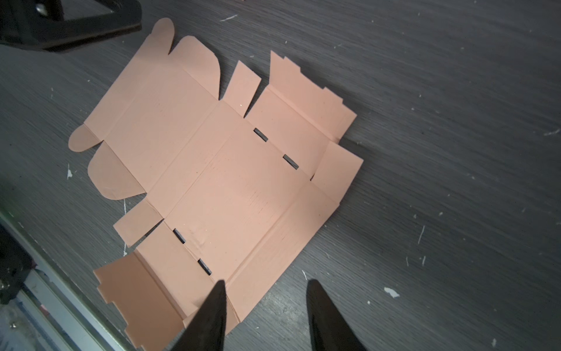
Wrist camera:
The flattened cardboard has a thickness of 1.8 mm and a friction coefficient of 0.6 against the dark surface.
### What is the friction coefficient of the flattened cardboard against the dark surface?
The friction coefficient of the cardboard against the dark surface is 0.6.

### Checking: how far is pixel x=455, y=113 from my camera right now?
0.19 m

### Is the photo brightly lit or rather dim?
Rather dim

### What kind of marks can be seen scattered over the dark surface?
Small pale scratches and specks

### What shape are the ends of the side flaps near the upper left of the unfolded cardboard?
Rounded

